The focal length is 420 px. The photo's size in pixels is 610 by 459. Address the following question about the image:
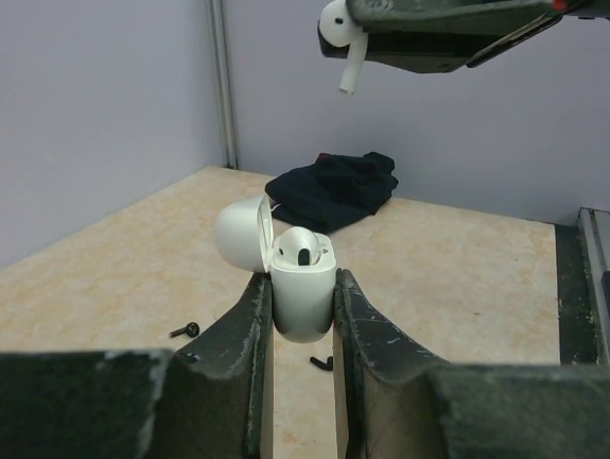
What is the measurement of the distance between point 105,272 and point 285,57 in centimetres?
53.3

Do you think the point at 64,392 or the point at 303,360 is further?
the point at 303,360

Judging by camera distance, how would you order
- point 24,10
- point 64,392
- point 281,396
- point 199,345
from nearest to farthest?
1. point 64,392
2. point 199,345
3. point 281,396
4. point 24,10

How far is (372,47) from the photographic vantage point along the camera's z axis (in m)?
0.158

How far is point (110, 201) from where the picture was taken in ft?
2.411

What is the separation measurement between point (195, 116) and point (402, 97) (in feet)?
1.409

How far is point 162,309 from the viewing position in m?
0.502

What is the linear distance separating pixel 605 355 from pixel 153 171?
0.759 m

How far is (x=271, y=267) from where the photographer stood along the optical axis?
12.4 centimetres

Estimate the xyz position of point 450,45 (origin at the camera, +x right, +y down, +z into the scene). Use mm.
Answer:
(61, -77, 172)

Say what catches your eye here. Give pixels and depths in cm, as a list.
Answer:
- white charging case (301, 303): 12.1 cm
- white earbud (301, 249): 12.3 cm

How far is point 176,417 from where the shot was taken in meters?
0.039

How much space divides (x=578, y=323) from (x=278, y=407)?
0.368 metres

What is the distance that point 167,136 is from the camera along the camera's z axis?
2.693 ft

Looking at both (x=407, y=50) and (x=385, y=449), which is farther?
(x=407, y=50)

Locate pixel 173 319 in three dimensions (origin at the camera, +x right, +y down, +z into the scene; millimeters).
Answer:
(-155, 105, 487)

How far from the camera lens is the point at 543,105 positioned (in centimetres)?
66.2

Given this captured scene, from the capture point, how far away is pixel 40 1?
557mm
